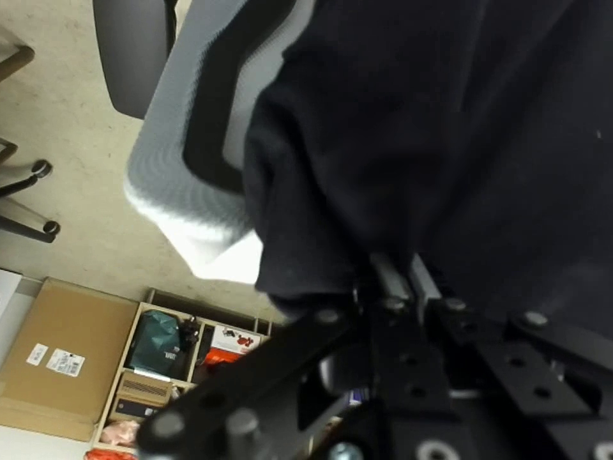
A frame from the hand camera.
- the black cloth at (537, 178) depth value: 17.5 cm.
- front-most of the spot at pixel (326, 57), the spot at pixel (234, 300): The spot at pixel (326, 57).
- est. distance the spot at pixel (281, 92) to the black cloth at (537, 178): 10.1 cm.
